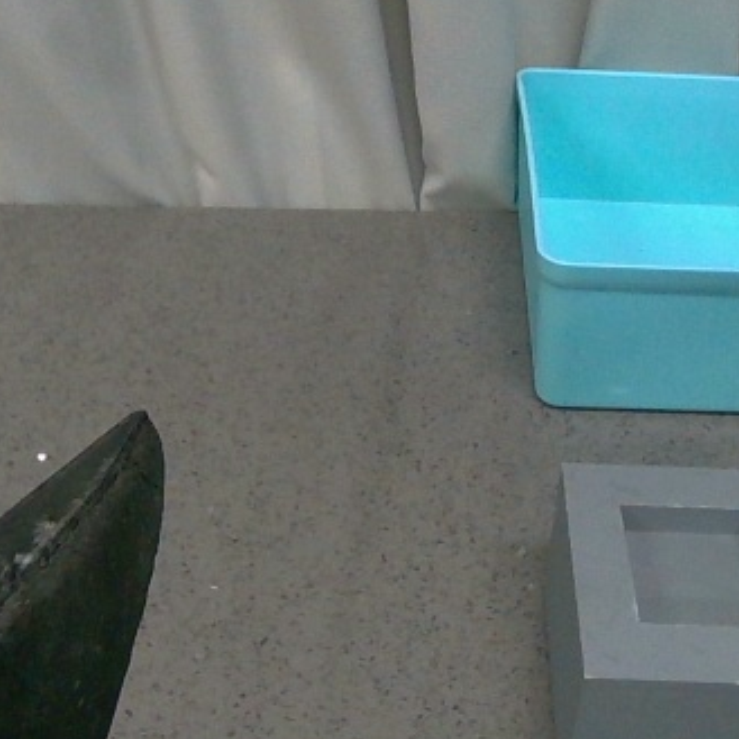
What's the planar correction from the current tool axis to the square-recess cube at (708,670)?
a. right by 0.074 m; down by 0.183 m
b. left by 0.074 m; down by 0.183 m
c. left by 0.074 m; up by 0.183 m
d. right by 0.074 m; up by 0.183 m
-> a.
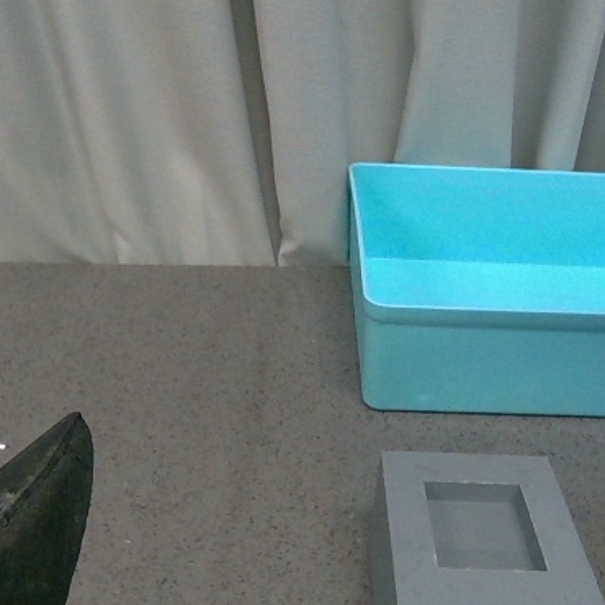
What's the planar correction from the current tool axis to the square-recess cube at (486,597)?
a. left by 0.073 m; up by 0.183 m
b. right by 0.073 m; up by 0.183 m
c. right by 0.073 m; down by 0.183 m
d. left by 0.073 m; down by 0.183 m
-> c.
